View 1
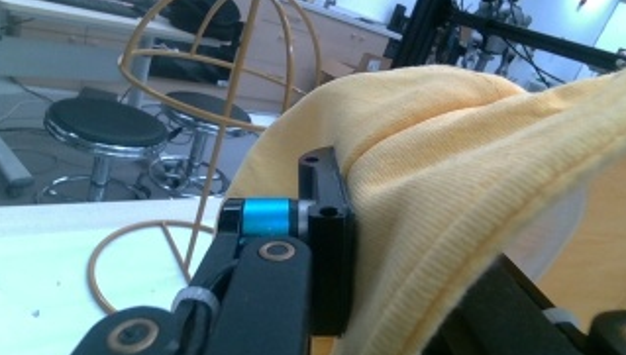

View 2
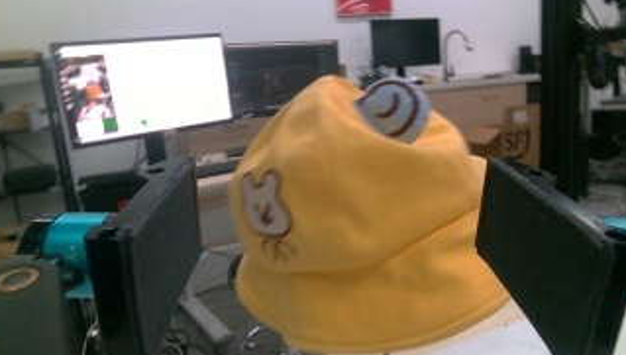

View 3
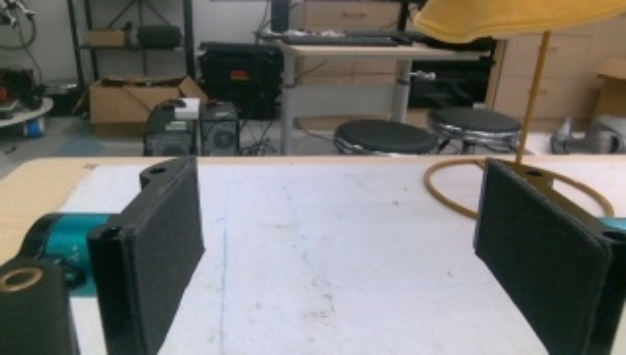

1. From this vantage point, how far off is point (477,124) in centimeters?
145.4
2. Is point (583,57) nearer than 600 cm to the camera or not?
yes
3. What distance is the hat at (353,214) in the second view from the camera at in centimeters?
22.0
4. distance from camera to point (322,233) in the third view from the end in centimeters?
8.4
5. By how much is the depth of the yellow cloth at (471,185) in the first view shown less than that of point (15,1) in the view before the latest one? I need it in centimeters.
237.8
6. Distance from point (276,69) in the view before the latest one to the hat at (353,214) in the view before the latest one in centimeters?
174.7
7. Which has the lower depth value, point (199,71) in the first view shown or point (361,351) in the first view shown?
point (361,351) in the first view shown
